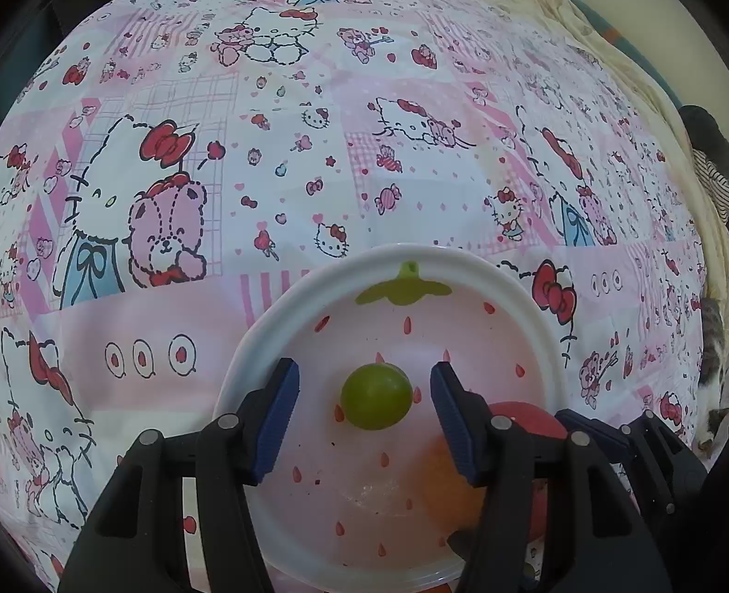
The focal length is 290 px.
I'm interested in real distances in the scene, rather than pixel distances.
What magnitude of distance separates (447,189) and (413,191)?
0.024m

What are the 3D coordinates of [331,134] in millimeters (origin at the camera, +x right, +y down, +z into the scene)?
(-19, -96, 149)

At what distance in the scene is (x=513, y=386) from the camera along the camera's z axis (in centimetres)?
15.5

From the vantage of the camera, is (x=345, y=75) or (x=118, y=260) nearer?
(x=118, y=260)

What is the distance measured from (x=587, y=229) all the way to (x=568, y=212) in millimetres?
27

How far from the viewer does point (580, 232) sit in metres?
0.178

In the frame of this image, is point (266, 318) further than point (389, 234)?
No

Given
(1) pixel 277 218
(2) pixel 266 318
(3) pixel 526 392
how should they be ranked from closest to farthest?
(2) pixel 266 318, (1) pixel 277 218, (3) pixel 526 392

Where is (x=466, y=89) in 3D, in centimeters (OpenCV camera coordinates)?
(9.0, -18.1, 19.1)

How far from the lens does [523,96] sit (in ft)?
0.680

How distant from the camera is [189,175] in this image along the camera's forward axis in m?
0.120

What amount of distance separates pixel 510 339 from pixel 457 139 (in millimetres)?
143

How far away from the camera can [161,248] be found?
0.351ft

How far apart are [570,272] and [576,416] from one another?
100 mm

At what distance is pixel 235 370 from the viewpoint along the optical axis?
10.4 cm

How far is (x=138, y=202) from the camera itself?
107 millimetres

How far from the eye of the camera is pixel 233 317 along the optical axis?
0.116 metres

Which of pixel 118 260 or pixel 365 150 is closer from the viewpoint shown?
pixel 118 260

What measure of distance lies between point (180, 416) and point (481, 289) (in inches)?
6.57

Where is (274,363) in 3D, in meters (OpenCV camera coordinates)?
(-0.038, 0.028, 0.116)

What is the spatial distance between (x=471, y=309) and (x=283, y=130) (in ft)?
0.493

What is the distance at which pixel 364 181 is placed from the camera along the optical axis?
0.146 meters

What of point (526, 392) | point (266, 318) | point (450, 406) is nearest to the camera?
point (450, 406)
